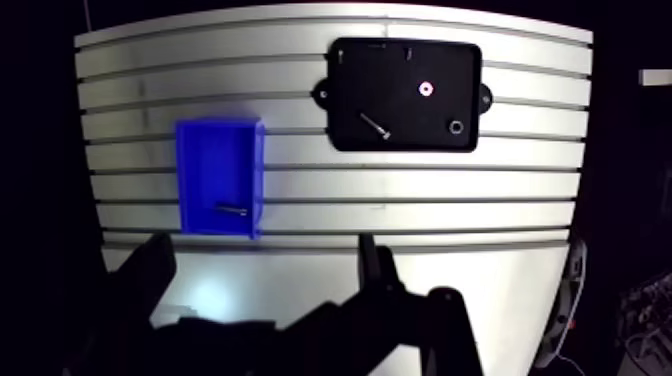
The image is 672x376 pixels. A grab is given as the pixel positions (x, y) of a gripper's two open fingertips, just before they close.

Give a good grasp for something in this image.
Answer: [[174, 175], [205, 176]]

